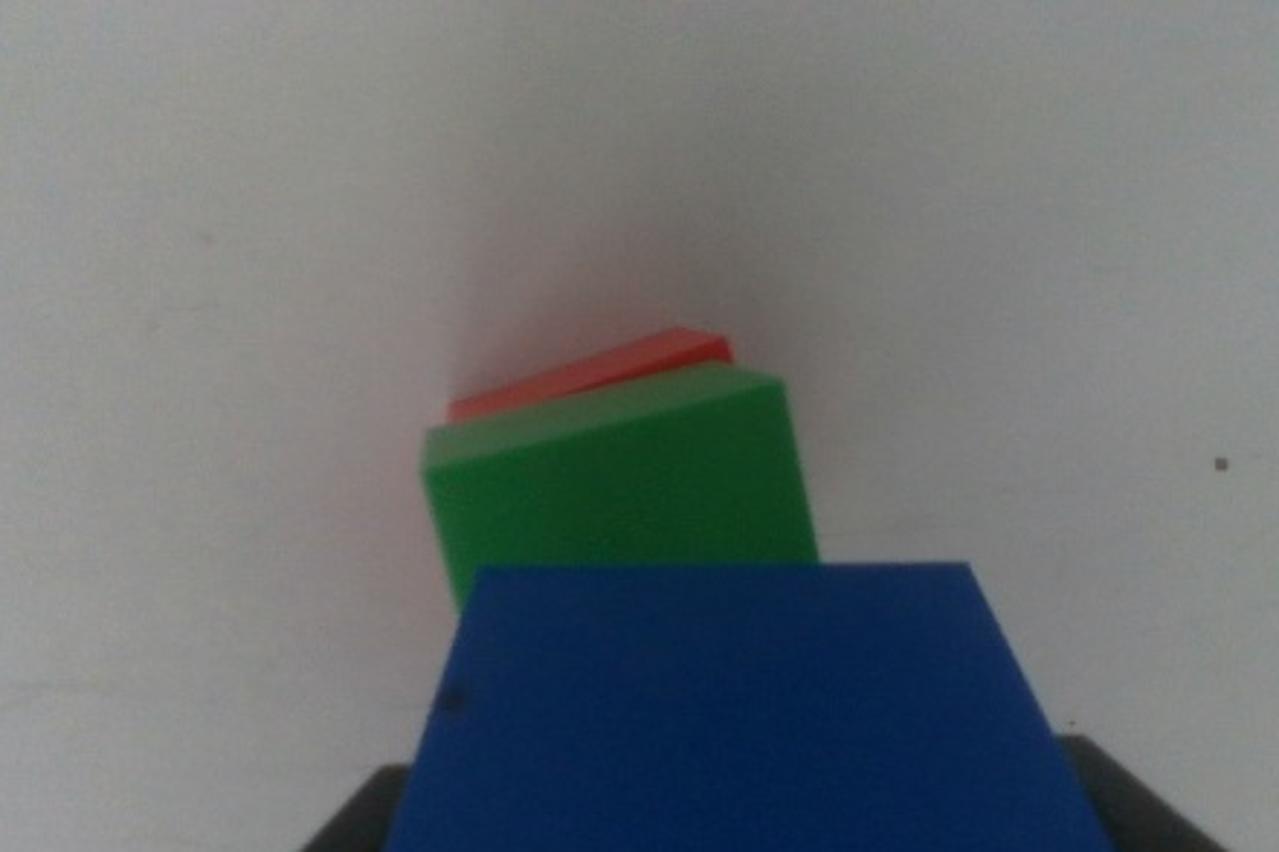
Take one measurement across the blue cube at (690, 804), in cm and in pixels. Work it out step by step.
True size ~ 5.4 cm
Endpoints: (401, 804), (1089, 804)
Size in the image = 1089 - 401 = 688 px
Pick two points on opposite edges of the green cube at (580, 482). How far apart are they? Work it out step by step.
True size ~ 5.0 cm
Endpoints: (429, 500), (795, 459)
Size in the image = sqrt((795 - 429)**2 + (500 - 459)**2) = 368 px
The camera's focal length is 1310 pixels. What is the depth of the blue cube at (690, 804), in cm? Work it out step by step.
Distance from the camera = focal length * true size / size in the image = 1310 * 5.4 / 688 = 10.3 cm
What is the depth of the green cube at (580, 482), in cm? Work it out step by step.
Distance from the camera = focal length * true size / size in the image = 1310 * 5.0 / 368 = 17.8 cm
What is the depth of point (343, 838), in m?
0.10
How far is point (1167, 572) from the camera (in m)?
0.29
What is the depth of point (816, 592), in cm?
14.7
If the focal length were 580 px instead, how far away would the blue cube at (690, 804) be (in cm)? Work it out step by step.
Distance from the camera = focal length * true size / size in the image = 580 * 5.4 / 688 = 4.6 cm
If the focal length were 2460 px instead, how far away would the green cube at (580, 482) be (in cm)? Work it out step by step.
Distance from the camera = focal length * true size / size in the image = 2460 * 5.0 / 368 = 33.4 cm
